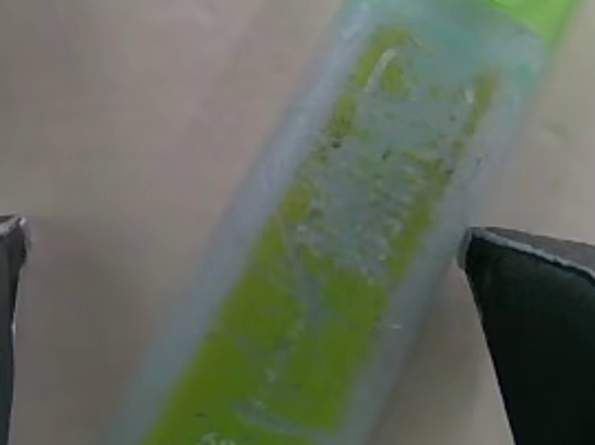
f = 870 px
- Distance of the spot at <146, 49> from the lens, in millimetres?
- It's roughly 114 millimetres from the lens.
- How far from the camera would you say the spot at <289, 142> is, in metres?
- Approximately 0.100 metres.
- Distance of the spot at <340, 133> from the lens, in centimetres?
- Estimated at 10.0 centimetres.
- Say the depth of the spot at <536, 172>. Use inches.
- Close to 4.5 inches.
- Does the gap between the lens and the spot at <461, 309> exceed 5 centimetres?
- yes
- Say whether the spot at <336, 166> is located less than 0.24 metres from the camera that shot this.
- yes
